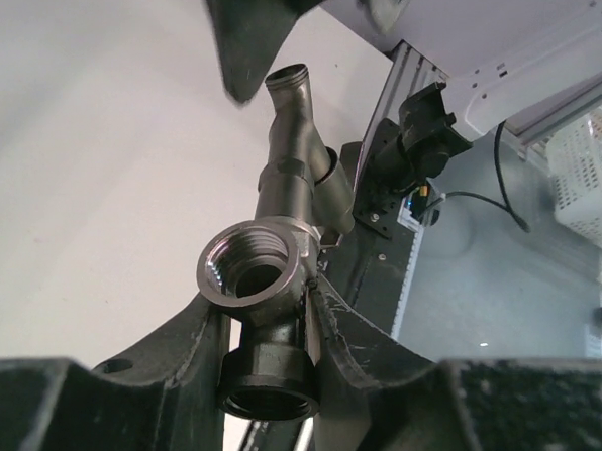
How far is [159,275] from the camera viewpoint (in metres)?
0.426

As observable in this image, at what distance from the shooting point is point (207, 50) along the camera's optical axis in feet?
1.888

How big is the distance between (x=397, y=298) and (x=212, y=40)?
0.421m

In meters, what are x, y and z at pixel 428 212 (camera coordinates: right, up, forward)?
(0.184, 0.019, 0.642)

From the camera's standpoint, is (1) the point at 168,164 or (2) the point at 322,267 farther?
(2) the point at 322,267

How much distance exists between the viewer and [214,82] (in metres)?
0.558

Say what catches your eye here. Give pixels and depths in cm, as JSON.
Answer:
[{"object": "stubby threaded fitting", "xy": [254, 273], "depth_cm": 12.1}, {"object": "stem", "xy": [294, 137], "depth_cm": 16.4}]

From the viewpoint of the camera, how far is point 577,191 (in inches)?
30.44

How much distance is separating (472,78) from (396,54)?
34.9 centimetres

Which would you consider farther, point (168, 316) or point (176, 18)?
point (176, 18)

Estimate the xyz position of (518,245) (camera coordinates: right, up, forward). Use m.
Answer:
(0.350, -0.033, 0.720)

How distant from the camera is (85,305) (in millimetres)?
383

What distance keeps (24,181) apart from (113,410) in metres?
0.438

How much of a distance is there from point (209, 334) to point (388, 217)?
1.711 ft

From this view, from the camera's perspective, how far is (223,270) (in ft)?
0.381

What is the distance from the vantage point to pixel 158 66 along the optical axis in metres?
0.527

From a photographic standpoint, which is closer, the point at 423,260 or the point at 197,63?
the point at 197,63

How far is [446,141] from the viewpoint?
50.5 centimetres
